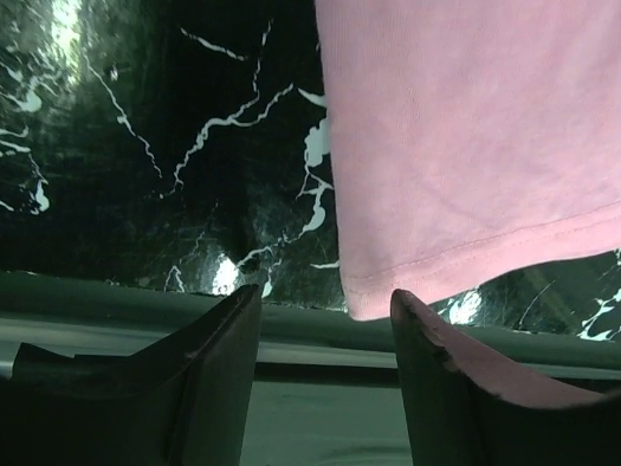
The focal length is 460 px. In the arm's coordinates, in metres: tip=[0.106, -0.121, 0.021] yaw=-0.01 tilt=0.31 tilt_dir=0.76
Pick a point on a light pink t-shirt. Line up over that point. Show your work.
Light pink t-shirt: at (517, 95)
Spot straight below the gripper: (317, 272)
Error right in the image ≈ 0.059 m
Error up in the image ≈ 0.060 m
Image right, in the arm's axes = (cos(yaw), sin(yaw)) = (cos(-0.01), sin(-0.01)) = (1.000, -0.010)
Image up, in the arm's axes = (-sin(yaw), cos(yaw)) = (0.010, 1.000)
Move = error right × image right + error up × image up = 0.059 × (1.000, -0.010) + 0.060 × (0.010, 1.000) = (0.060, 0.059) m
New position = tip + move = (0.106, -0.121) + (0.060, 0.059) = (0.166, -0.062) m
Distance to move = √(0.060² + 0.059²) = 0.084 m
Lined up to begin with (within 0.02 m)? 0.084 ≥ 0.02, so no
